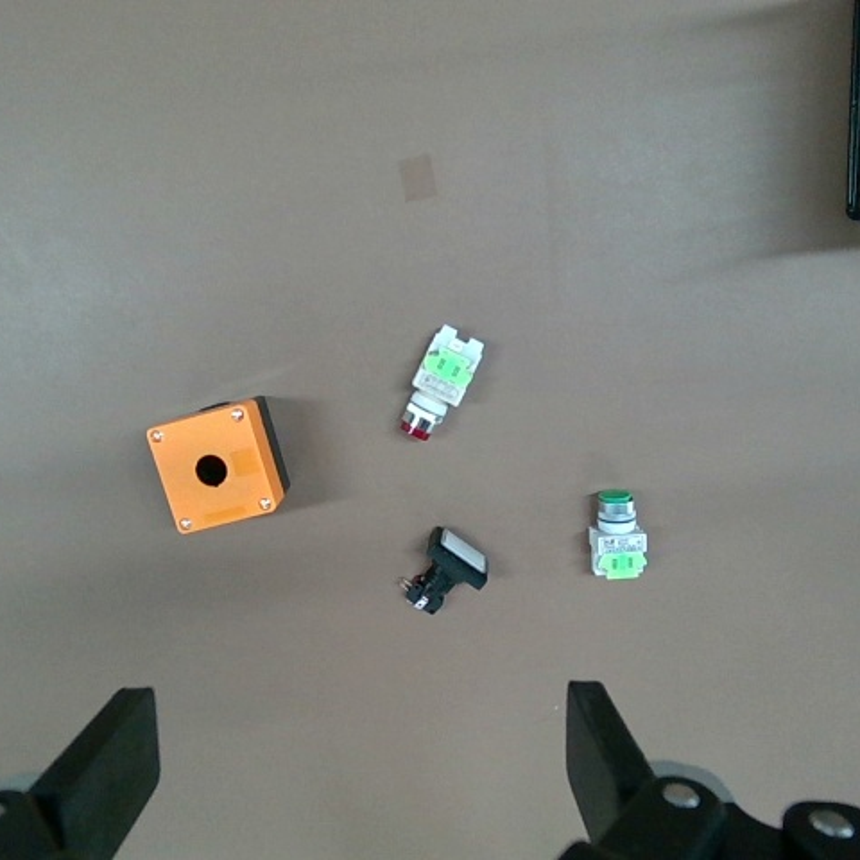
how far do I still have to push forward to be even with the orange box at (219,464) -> About 31.9 cm along the axis.
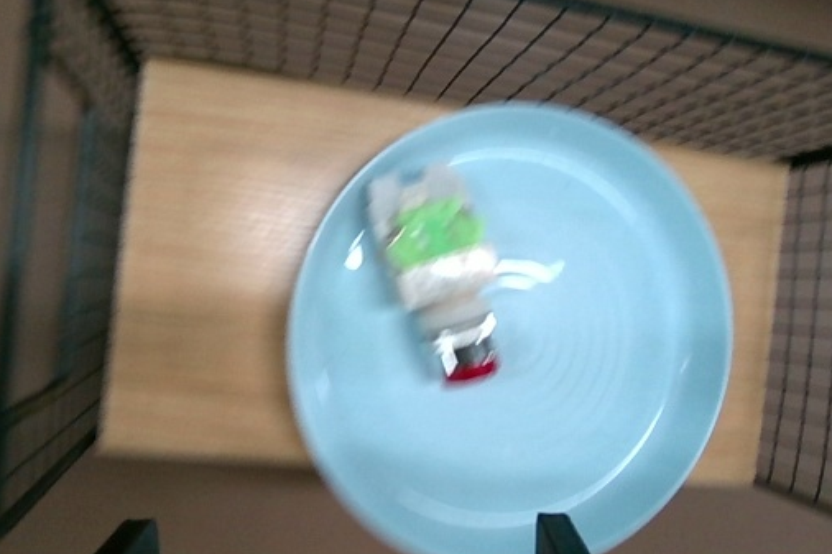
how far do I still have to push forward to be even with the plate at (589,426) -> About 11.9 cm along the axis.
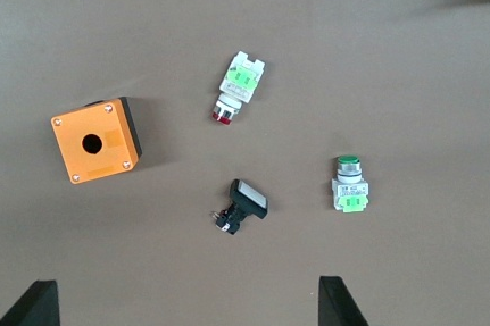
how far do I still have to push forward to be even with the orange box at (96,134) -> About 30.9 cm along the axis.
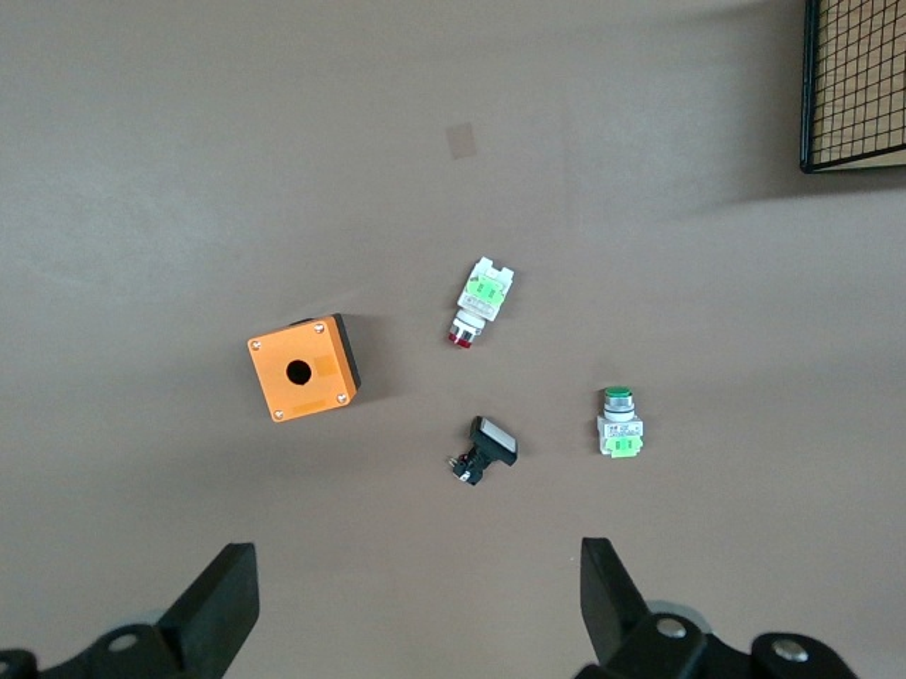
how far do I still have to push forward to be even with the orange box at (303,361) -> About 30.9 cm along the axis.
